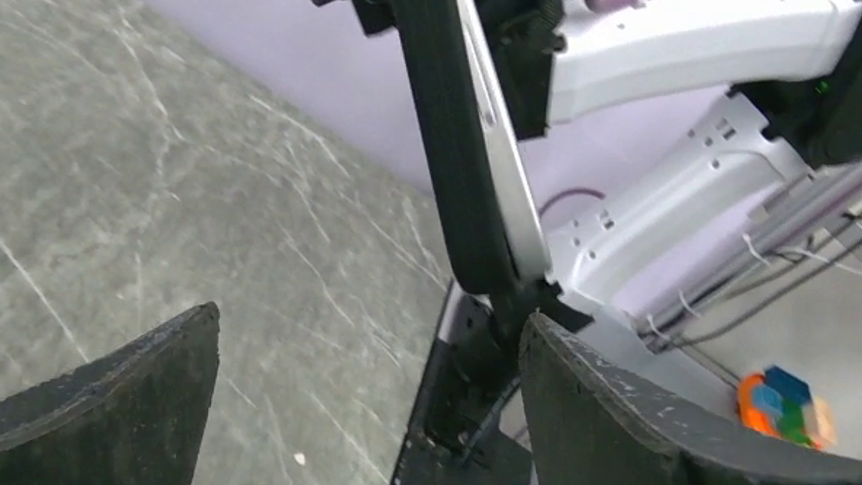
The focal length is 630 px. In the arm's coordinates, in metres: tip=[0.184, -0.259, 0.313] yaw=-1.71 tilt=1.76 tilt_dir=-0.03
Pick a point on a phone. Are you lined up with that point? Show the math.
Phone: pixel (465, 142)
Going straight down, the gripper lands at: (368, 322)
Offset right in the image ≈ -0.005 m, after correcting for the viewing angle (in raw pixels, the point is right of the landing spot)
Offset up in the image ≈ 0.002 m
Image right, in the arm's axes = (cos(yaw), sin(yaw)) = (cos(-1.71), sin(-1.71)) = (-0.139, -0.990)
Image up, in the arm's axes = (-sin(yaw), cos(yaw)) = (0.990, -0.139)
Move = offset right · image right + offset up · image up = -0.005 · (-0.139, -0.990) + 0.002 · (0.990, -0.139) = (0.003, 0.005) m
New position = tip + move = (0.184, -0.259) + (0.003, 0.005) = (0.187, -0.254) m
Length of the move = √(0.003² + 0.005²) = 0.006 m
Lined up (within 0.02 m)? 0.006 < 0.02, so yes
